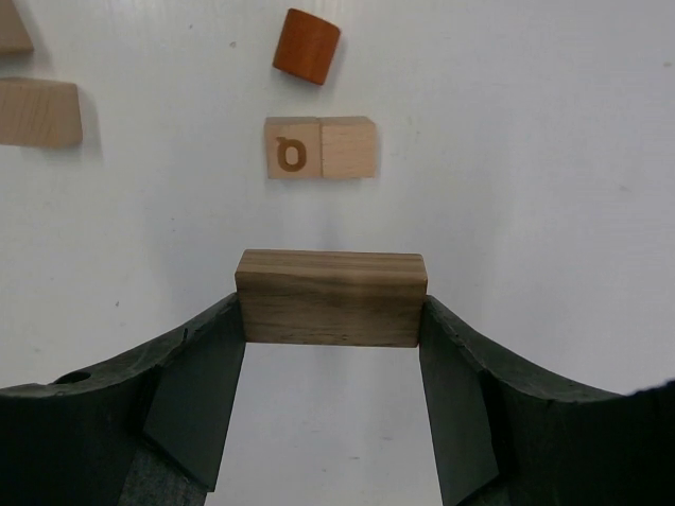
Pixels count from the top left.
| nearer item, the long brown wood block at column 331, row 297 vs the point at column 84, row 393 | point at column 84, row 393 |
| camera range to the tan lettered double block at column 322, row 147 (mm) | 226 |
| line length the orange cylinder at column 306, row 46 to the point at column 49, row 301 (mm) | 234 |
| depth to the point at column 257, row 219 (mm) | 271 |
| range to the point at column 49, row 301 (mm) | 279 |
